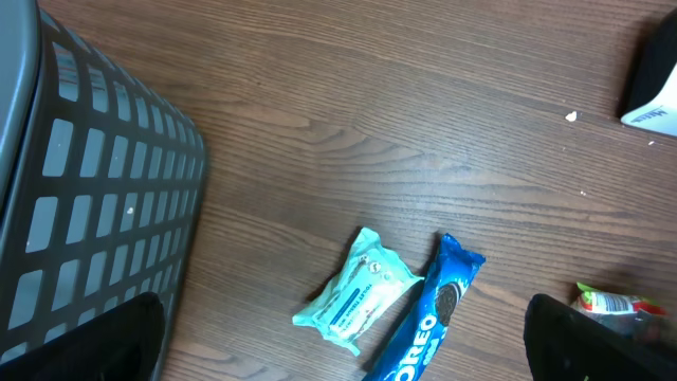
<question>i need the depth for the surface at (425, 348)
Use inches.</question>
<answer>13.8</answer>
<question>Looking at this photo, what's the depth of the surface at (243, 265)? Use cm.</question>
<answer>39.6</answer>
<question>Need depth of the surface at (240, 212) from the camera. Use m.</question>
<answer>0.396</answer>
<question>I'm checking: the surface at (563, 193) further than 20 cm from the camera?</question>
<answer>yes</answer>
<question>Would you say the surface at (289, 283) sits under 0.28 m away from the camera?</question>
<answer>no</answer>
